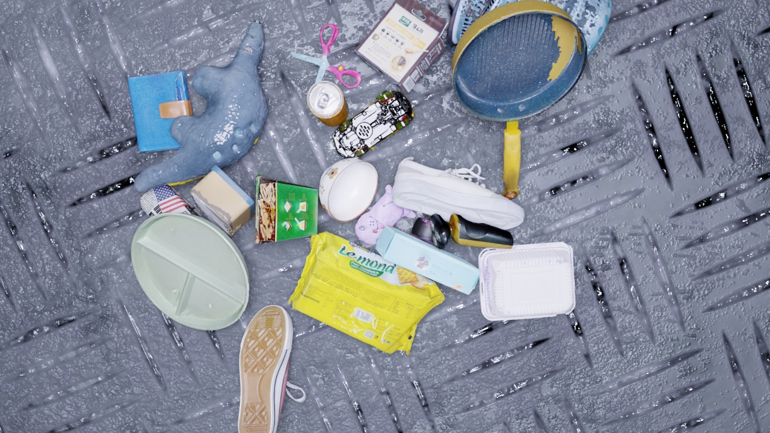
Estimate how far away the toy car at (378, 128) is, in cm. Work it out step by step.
Opposite edges: (335, 148), (408, 99)
Actual size ≈ 15.5 cm
Size in pixels = √((408 - 335)² + (148 - 99)²) = 88 px
Focal length ≈ 550 px
Depth = focal length · actual size / size in pixels = 550 · 15.5 / 88 = 96.9 cm
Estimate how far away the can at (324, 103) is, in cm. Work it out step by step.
Opposite edges: (327, 80), (327, 125)
Actual size ≈ 7.4 cm
Size in pixels = 125 - 80 = 45 px
Depth = focal length · actual size / size in pixels = 550 · 7.4 / 45 = 90.4 cm
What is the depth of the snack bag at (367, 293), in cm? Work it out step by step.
Opposite edges: (311, 236), (444, 300)
Actual size ≈ 25.5 cm
Size in pixels = √((444 - 311)² + (300 - 236)²) = 148 px
Depth = focal length · actual size / size in pixels = 550 · 25.5 / 148 = 94.8 cm
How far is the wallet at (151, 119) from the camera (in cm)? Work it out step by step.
Opposite edges: (157, 73), (157, 151)
Actual size ≈ 13.6 cm
Size in pixels = 151 - 73 = 78 px
Depth = focal length · actual size / size in pixels = 550 · 13.6 / 78 = 95.9 cm
